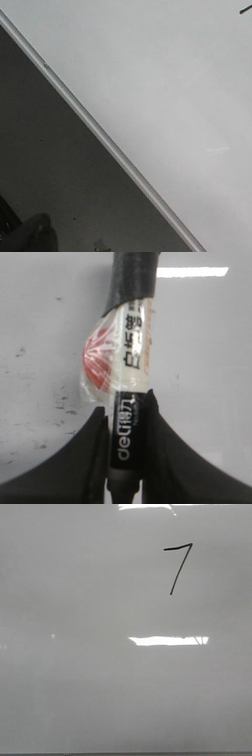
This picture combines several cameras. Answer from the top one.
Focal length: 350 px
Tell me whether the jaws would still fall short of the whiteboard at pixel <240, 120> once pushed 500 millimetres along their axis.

no

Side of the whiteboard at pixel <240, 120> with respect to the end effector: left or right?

right

